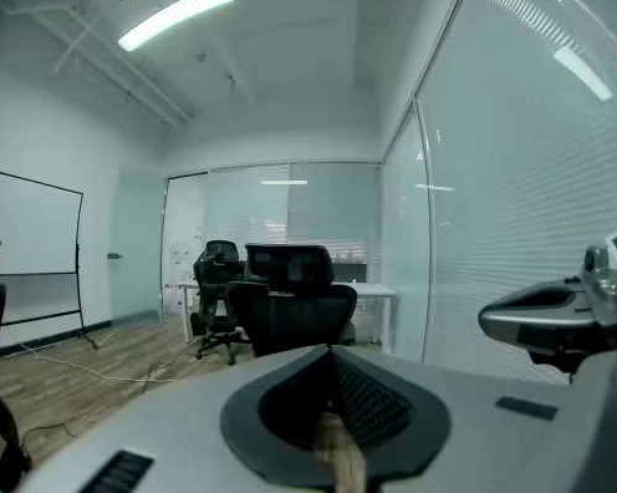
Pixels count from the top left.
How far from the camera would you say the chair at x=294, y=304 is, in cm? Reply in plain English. Depth: 68 cm.
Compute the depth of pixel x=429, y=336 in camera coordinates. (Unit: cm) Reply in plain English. The depth is 103 cm.
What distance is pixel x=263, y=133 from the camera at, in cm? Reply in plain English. Roughly 267 cm.
